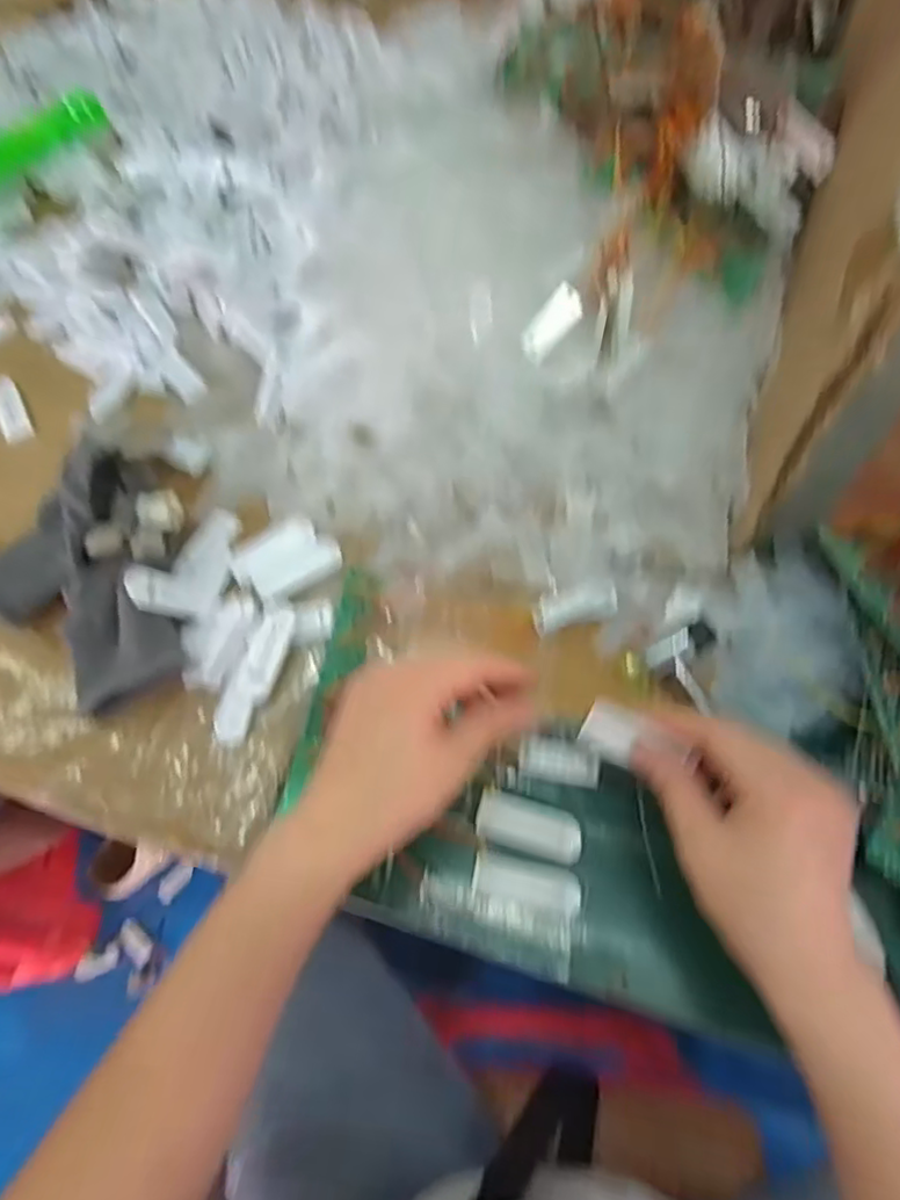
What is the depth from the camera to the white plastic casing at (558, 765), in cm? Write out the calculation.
Edges: (517, 753), (599, 769)
True size parallel to the image plane ≈ 5.0 cm
Size in the image = √((599 − 517)² + (769 − 753)²) = 84 px
Focal length ≈ 730 px
Distance from the camera = focal length × true size ÷ size in the image = 730 × 5.0 ÷ 84 = 43.5 cm
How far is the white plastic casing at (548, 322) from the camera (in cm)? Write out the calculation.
Edges: (578, 291), (526, 356)
True size parallel to the image plane ≈ 5.7 cm
Size in the image = √((578 − 526)² + (356 − 291)²) = 83 px
Distance from the camera = focal length × true size ÷ size in the image = 730 × 5.7 ÷ 83 = 50.1 cm
